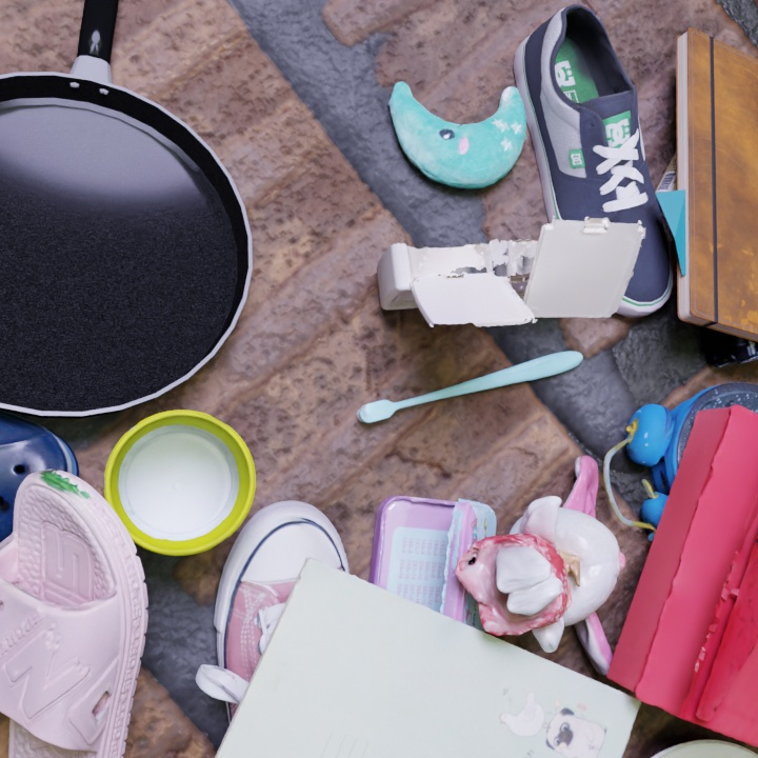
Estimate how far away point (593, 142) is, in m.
0.68
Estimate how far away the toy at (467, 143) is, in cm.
71.5
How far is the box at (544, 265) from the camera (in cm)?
62.5
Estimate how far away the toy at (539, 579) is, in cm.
64.2
